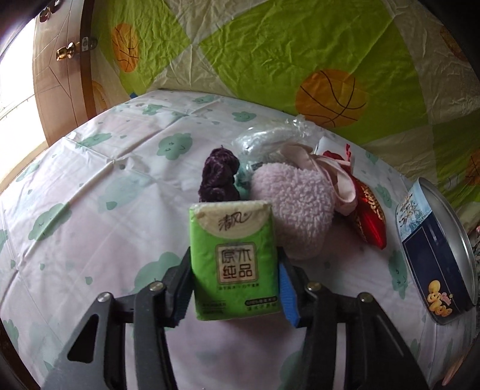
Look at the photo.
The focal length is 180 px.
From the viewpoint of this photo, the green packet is 0.096 metres away.
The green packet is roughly 0.047 metres across.
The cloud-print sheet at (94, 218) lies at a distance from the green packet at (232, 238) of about 0.133 metres.
